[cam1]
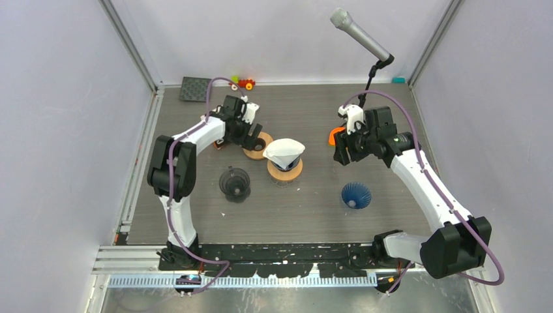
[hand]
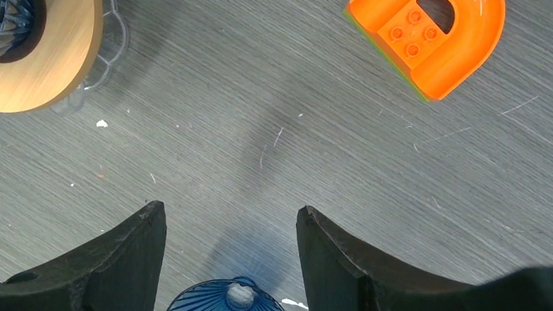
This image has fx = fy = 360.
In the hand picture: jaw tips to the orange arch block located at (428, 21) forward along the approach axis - 15.5 centimeters
